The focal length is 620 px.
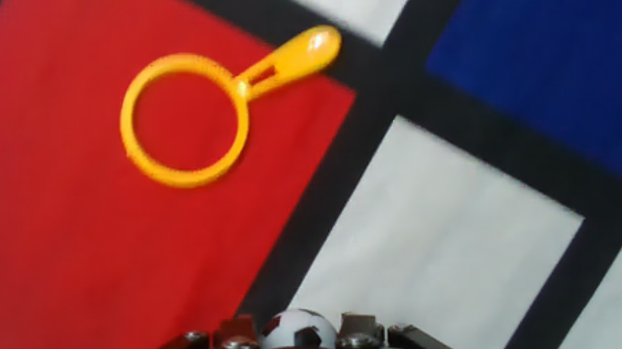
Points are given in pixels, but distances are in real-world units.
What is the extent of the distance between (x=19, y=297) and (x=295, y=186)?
0.481 ft

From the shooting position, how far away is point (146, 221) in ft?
0.985

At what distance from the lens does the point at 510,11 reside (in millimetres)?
278

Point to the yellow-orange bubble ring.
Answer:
[186, 119]

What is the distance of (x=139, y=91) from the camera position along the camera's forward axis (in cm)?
29.2

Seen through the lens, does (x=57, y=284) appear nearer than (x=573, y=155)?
No

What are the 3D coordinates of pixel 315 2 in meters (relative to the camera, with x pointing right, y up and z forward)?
(0.002, 0.079, 0.283)

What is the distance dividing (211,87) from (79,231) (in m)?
0.095

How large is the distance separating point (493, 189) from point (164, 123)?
156 mm

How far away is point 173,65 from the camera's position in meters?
0.289

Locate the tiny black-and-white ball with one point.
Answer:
(304, 323)

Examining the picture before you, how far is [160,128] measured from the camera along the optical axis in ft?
0.966

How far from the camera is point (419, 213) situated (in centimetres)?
29.1

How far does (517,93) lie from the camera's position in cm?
28.2

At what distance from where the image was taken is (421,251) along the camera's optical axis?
0.293m

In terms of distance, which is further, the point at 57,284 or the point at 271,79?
the point at 57,284

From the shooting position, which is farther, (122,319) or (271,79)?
(122,319)

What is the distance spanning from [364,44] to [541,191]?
105 millimetres

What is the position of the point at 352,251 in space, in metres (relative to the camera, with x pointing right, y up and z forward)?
(0.020, -0.036, 0.295)
